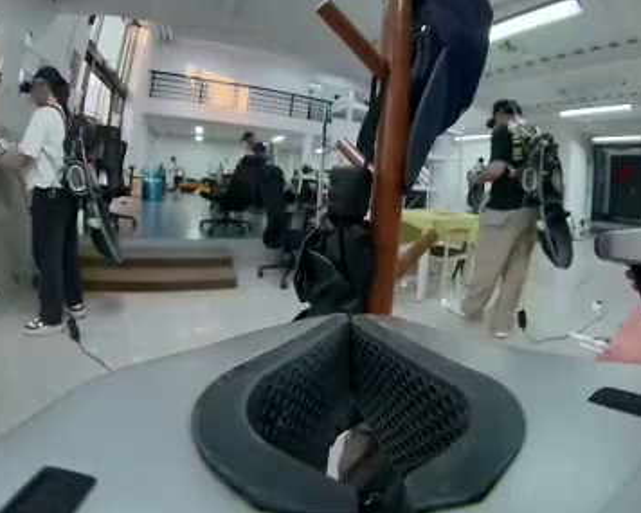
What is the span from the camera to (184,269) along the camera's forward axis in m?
2.43

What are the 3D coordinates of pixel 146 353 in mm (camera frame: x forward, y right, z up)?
(1448, -967, -588)

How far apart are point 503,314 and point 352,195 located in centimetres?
194.6

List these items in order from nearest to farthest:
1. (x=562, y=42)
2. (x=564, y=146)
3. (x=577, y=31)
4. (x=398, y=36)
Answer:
(x=398, y=36), (x=577, y=31), (x=562, y=42), (x=564, y=146)

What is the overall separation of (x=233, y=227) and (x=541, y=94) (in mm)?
5182

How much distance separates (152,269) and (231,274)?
2.334 ft

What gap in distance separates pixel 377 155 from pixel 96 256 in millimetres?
2880

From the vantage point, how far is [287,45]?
113.24 inches

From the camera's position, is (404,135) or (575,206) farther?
(575,206)

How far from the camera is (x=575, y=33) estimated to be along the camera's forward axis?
1.54 meters

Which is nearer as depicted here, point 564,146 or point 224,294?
point 224,294

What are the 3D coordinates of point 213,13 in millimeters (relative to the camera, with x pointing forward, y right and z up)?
(2103, -1255, 2539)

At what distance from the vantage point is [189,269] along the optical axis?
2.44 metres

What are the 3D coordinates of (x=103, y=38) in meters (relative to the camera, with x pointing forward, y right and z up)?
(2.946, -3.798, 3.314)

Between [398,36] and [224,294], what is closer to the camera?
[398,36]

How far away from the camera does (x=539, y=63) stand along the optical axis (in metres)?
2.41

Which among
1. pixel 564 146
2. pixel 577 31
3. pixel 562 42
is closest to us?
pixel 577 31

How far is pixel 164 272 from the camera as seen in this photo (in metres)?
2.30

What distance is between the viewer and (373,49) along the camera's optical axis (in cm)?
20.1

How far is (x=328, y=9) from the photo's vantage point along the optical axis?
167 millimetres

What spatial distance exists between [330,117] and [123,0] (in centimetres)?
270.0

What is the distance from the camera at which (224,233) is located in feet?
10.91

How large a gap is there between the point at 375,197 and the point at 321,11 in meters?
0.18
